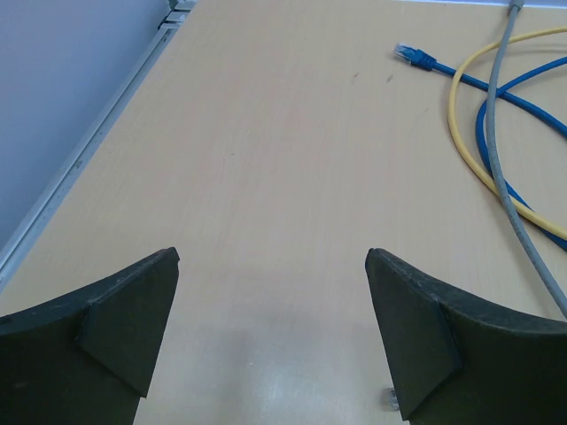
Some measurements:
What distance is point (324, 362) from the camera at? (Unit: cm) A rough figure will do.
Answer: 20
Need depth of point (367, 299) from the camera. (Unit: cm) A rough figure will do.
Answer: 22
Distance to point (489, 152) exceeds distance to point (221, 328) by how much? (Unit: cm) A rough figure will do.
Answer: 6
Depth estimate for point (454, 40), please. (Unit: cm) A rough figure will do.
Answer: 36
